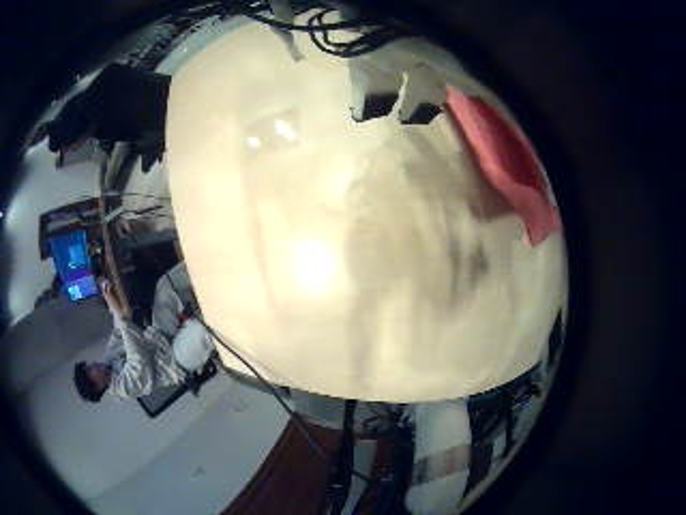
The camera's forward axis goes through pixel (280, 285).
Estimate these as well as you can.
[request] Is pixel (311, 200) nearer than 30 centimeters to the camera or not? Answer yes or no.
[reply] Yes.
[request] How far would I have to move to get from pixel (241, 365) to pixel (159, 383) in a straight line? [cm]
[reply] Roughly 98.8 centimeters.
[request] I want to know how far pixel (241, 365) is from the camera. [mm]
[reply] Roughly 294 millimeters.
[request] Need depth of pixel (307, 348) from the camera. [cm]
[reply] Roughly 19.9 centimeters.
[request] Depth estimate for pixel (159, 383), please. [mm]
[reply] Roughly 784 millimeters.
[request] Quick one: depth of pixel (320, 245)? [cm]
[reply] Roughly 14.8 centimeters.
